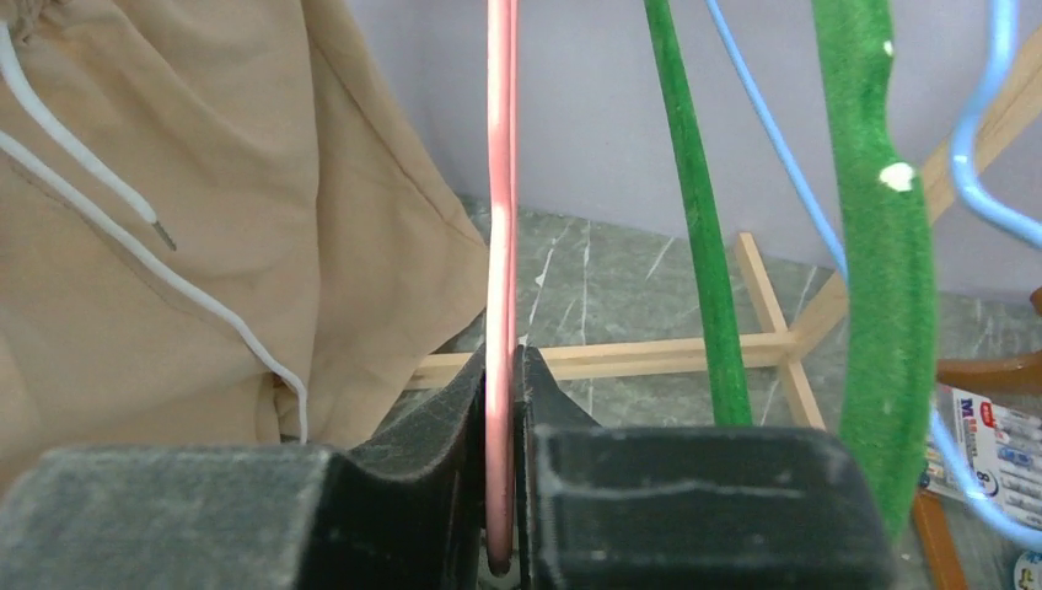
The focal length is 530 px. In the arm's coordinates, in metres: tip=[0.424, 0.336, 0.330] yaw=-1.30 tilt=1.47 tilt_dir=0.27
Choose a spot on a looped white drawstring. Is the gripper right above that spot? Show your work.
Looped white drawstring: at (89, 214)
Spot straight below the gripper: (510, 359)
Error right in the image ≈ -0.160 m
Error up in the image ≈ 0.067 m
Image right, in the arm's axes = (cos(yaw), sin(yaw)) = (cos(-1.30), sin(-1.30)) = (0.267, -0.964)
Image up, in the arm's axes = (-sin(yaw), cos(yaw)) = (0.964, 0.267)
Move = error right × image right + error up × image up = -0.160 × (0.267, -0.964) + 0.067 × (0.964, 0.267) = (0.022, 0.172) m
New position = tip + move = (0.424, 0.336) + (0.022, 0.172) = (0.446, 0.508) m
Length of the move = √(0.022² + 0.172²) = 0.173 m
Lined up (within 0.02 m)? 0.173 ≥ 0.02, so no
